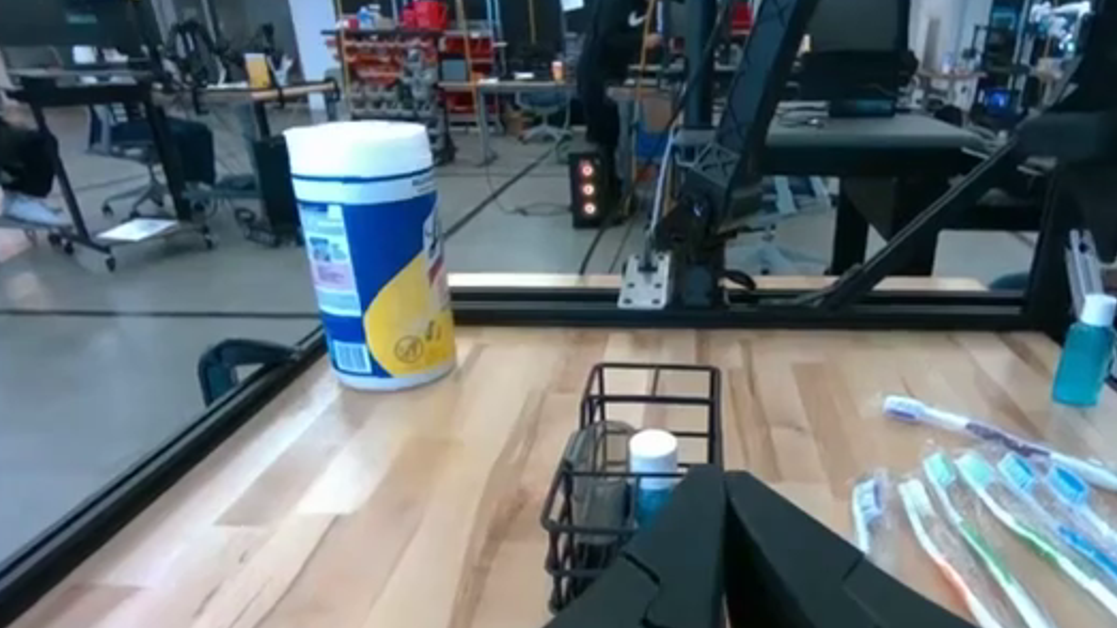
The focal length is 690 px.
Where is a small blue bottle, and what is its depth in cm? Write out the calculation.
Position in the image: (1090, 344)
Endpoints: (1073, 404), (1104, 296)
Apparent size = √((1104 - 1073)² + (404 - 296)²) = 112 px
True size ≈ 9.2 cm
Depth = focal length × true size / apparent size = 690 × 9.2 / 112 = 56.7 cm
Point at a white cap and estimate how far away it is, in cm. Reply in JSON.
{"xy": [1100, 304], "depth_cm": 54.5}
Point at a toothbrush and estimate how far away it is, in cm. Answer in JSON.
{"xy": [938, 466], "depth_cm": 48.3}
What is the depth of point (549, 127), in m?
5.097
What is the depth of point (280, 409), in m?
0.565
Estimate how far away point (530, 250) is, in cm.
353.4
